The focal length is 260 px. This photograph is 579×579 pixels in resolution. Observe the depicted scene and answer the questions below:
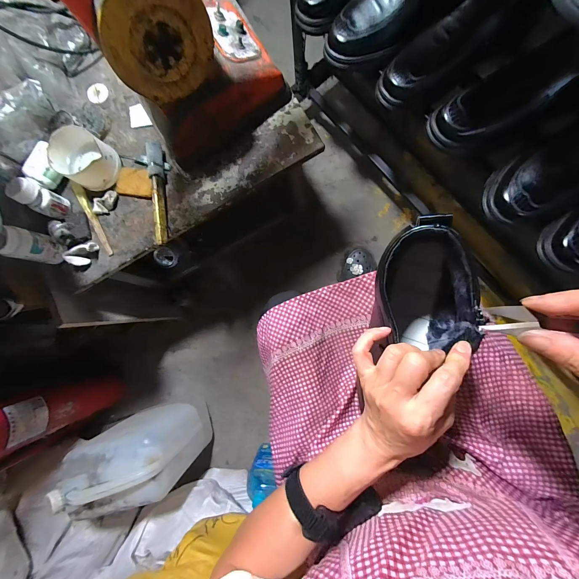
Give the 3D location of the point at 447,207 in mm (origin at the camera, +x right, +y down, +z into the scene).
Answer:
(495, -256, 804)

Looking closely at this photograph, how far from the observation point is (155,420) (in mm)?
626

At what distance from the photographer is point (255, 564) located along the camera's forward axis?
251 mm

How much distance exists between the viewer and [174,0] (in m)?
0.288

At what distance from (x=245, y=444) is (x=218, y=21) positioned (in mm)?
1000

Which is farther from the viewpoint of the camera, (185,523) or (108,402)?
(108,402)

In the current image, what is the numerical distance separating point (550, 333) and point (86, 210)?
0.655m

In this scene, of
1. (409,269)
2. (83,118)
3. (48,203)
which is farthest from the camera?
(83,118)

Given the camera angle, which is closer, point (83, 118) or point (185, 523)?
point (83, 118)

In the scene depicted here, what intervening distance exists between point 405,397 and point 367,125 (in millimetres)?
883

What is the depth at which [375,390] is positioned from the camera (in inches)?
8.54

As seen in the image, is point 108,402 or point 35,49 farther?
point 108,402

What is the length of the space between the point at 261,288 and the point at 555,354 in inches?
26.19

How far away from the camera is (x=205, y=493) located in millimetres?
652

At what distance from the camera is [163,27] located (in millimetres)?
302

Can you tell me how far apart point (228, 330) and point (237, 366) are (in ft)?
0.388

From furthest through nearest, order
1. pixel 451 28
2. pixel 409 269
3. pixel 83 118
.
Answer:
pixel 83 118 > pixel 451 28 > pixel 409 269

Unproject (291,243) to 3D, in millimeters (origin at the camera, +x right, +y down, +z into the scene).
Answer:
(5, -129, 726)

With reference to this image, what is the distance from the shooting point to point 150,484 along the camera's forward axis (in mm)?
538

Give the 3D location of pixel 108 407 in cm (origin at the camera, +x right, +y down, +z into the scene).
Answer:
(-59.9, 39.2, 85.0)

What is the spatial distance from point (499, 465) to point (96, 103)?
2.859 feet

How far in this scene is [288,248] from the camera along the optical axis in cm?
72.4

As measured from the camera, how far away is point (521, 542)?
188mm
